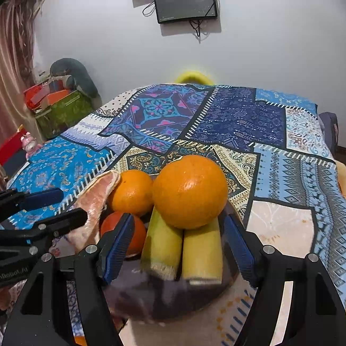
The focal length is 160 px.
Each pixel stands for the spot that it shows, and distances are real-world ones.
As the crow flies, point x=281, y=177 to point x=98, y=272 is 26.6 cm.
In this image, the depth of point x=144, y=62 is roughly 104.5 cm.
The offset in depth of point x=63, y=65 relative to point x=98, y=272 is 92.4 cm.
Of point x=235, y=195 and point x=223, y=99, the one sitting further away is point x=223, y=99.
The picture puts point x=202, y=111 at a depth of 38.6 cm.
